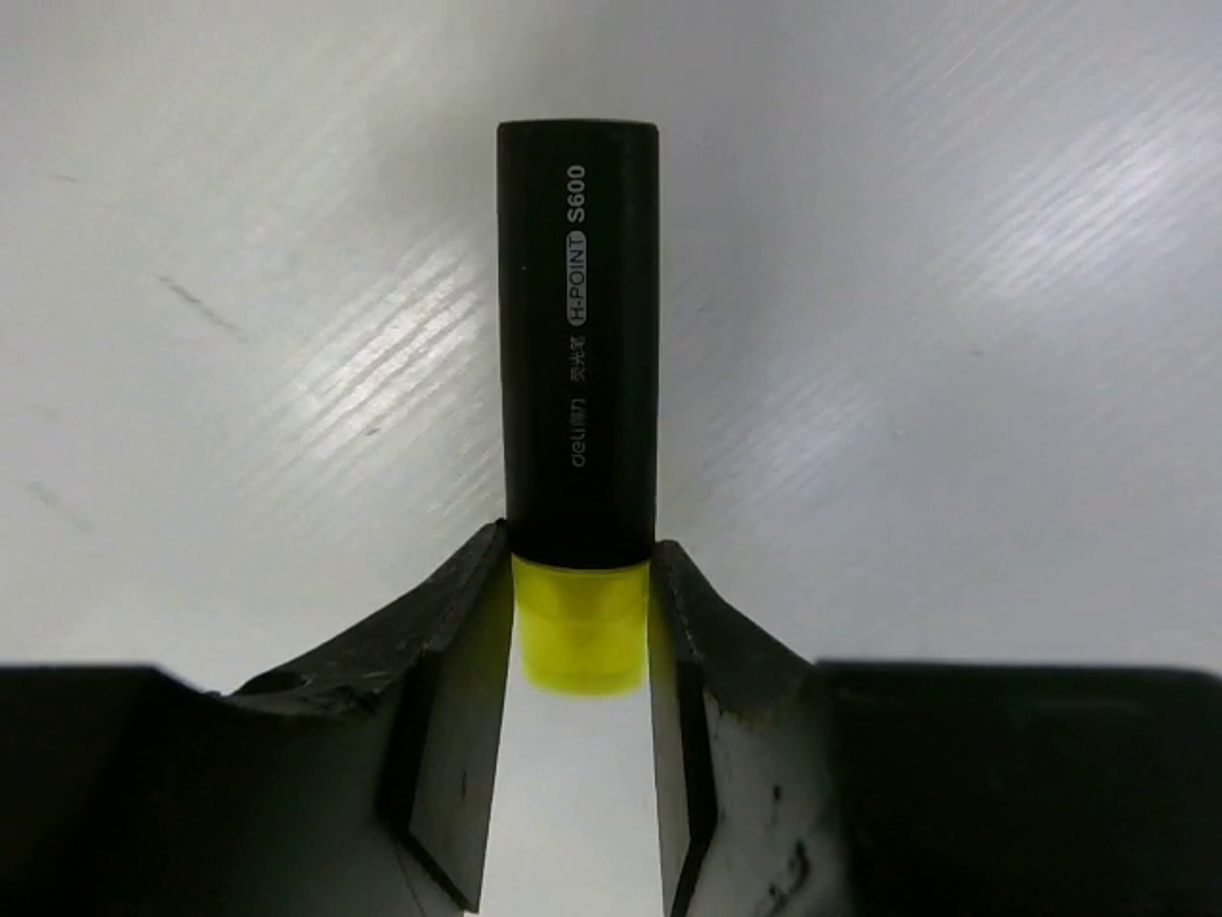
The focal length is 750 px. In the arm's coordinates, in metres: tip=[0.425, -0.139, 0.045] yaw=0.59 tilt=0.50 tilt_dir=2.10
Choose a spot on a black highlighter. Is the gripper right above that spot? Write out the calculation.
Black highlighter: at (577, 365)
Spot straight below the gripper: (580, 549)
Error right in the image ≈ 0.000 m
Error up in the image ≈ 0.041 m
Image right, in the arm's axes = (cos(yaw), sin(yaw)) = (cos(0.59), sin(0.59)) = (0.831, 0.556)
Image up, in the arm's axes = (-sin(yaw), cos(yaw)) = (-0.556, 0.831)
Move = error right * image right + error up * image up = 0.000 * (0.831, 0.556) + 0.041 * (-0.556, 0.831) = (-0.023, 0.034) m
Target = tip + move = (0.425, -0.139) + (-0.023, 0.034) = (0.402, -0.105) m
Length of the move = sqrt((-0.023)^2 + 0.034^2) = 0.041 m
Lined up (within 0.02 m)? 0.041 >= 0.02, so no
